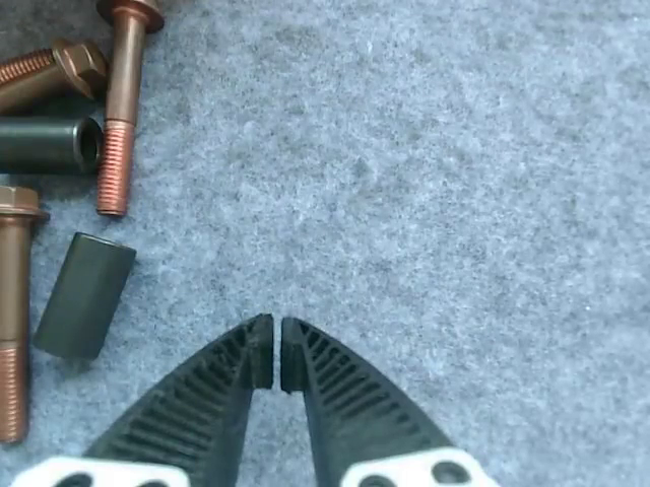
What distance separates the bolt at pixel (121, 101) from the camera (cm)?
The camera is 14.5 cm from the bolt at pixel (121, 101).
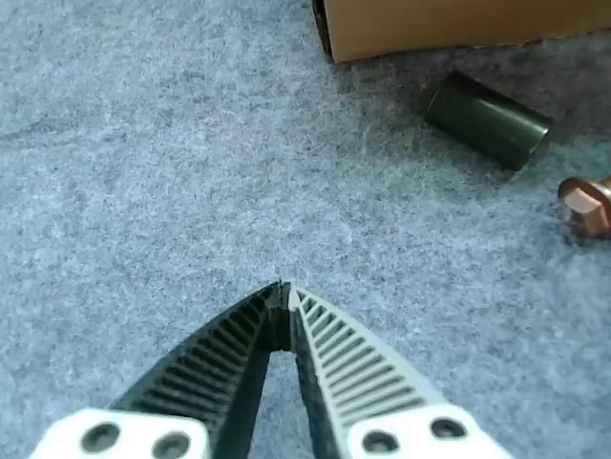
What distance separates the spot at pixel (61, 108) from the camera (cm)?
The camera is 17.3 cm from the spot at pixel (61, 108).
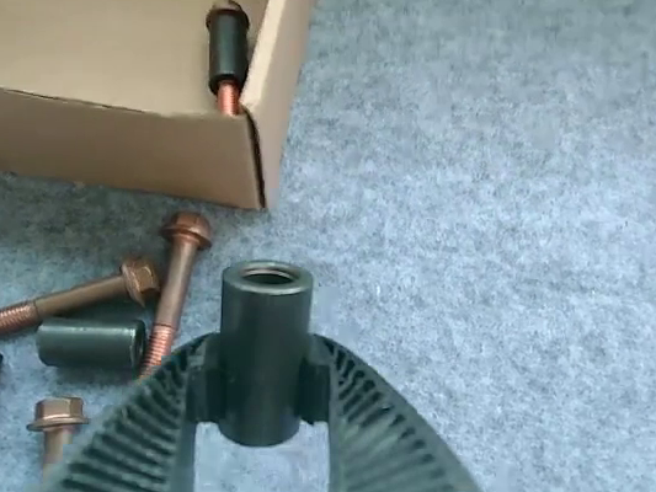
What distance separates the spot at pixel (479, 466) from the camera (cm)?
The camera is 19.5 cm from the spot at pixel (479, 466).
